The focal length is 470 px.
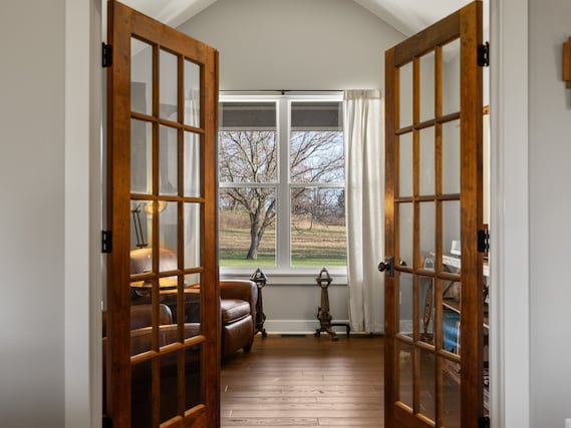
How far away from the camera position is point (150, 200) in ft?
6.72

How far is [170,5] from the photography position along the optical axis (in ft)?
14.4

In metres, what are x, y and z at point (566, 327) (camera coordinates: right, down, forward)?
(1.07, 0.43, 1.83)

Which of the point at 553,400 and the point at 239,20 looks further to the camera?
the point at 239,20

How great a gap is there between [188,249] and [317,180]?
320 cm

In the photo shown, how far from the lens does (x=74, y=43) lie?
1.75 m

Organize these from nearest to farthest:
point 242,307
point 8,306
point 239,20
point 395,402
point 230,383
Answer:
point 8,306 < point 395,402 < point 230,383 < point 242,307 < point 239,20

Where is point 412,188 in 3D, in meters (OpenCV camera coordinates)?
(0.62, -0.12, 2.30)

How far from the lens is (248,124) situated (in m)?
5.24

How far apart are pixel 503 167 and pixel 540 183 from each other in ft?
0.52

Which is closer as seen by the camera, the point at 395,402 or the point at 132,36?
the point at 132,36

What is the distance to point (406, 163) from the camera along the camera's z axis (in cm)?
235

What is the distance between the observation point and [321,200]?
527 cm

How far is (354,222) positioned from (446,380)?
9.65ft

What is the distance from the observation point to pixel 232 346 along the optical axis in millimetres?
3905

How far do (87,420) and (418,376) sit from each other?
1458mm

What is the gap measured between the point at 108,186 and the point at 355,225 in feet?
11.2

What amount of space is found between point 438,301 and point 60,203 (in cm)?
165

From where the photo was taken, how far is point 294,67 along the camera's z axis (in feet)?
16.7

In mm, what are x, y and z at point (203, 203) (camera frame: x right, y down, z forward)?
(-404, -49, 2293)

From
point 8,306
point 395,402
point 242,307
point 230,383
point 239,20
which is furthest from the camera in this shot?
point 239,20

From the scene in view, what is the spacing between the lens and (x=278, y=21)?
509cm

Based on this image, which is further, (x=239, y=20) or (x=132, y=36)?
(x=239, y=20)
